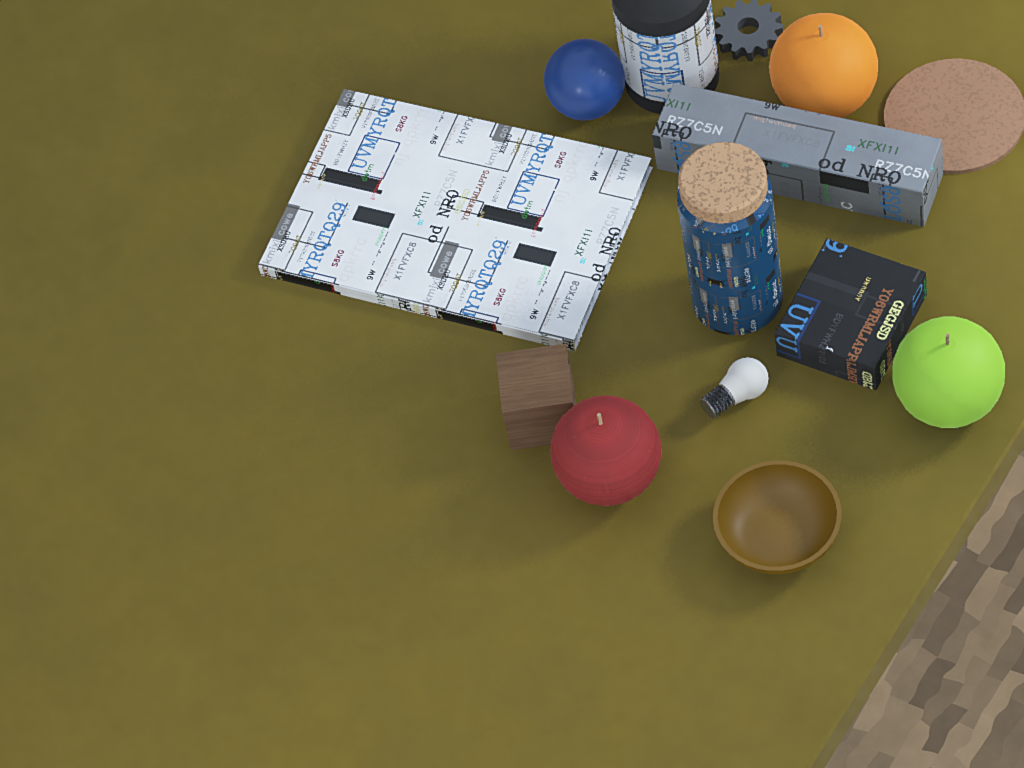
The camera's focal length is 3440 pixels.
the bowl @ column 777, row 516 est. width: 0.08 m
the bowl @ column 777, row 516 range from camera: 2.21 m
